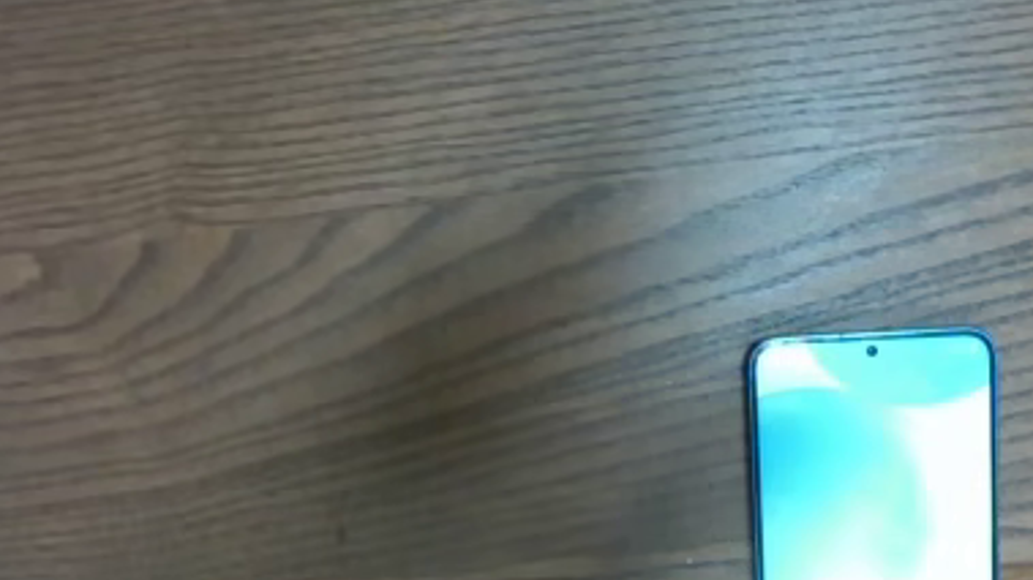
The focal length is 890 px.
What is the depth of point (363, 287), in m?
0.28
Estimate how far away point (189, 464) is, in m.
0.29
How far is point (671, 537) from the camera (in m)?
0.29
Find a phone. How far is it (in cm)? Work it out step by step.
Position in the image: (873, 401)
Endpoints: (758, 578), (995, 569)
Apparent size = √((995 - 758)² + (578 - 569)²) = 237 px
Physical size ≈ 7.4 cm
Distance from the camera = focal length · physical size / apparent size = 890 · 7.4 / 237 = 27.8 cm
